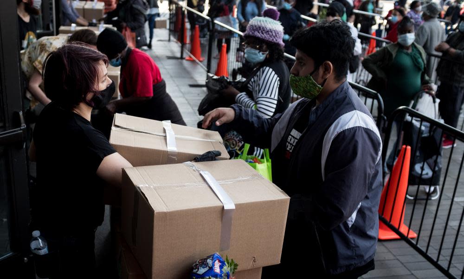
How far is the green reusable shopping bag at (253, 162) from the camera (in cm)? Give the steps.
Edges: (238, 156), (271, 180)
Real size ≈ 24.2 cm
Size in pixels = sqrt((271 - 238)^2 + (180 - 156)^2) = 41 px
Focal length ≈ 460 px
Depth = focal length * real size / size in pixels = 460 * 24.2 / 41 = 271.5 cm
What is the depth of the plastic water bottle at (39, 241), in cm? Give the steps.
Edges: (35, 230), (41, 255)
Real size ≈ 14.0 cm
Size in pixels = sqrt((41 - 35)^2 + (255 - 230)^2) = 26 px
Depth = focal length * real size / size in pixels = 460 * 14.0 / 26 = 247.7 cm
